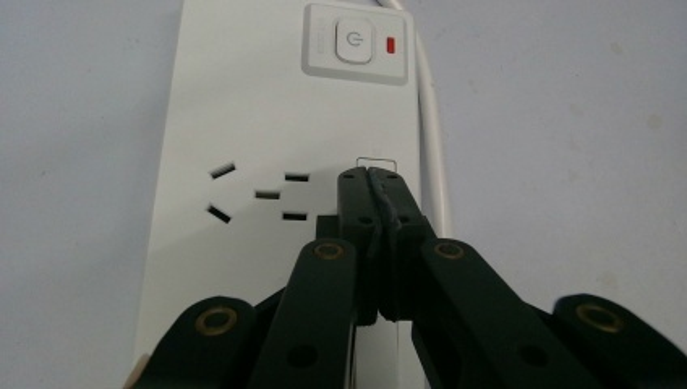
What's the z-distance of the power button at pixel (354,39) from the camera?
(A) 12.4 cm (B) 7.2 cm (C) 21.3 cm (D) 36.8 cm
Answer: A
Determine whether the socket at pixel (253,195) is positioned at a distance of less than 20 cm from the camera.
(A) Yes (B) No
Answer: A
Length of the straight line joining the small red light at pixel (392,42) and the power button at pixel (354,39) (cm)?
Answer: 1.4 cm
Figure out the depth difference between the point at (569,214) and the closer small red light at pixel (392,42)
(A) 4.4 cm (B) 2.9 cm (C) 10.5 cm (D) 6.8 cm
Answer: B
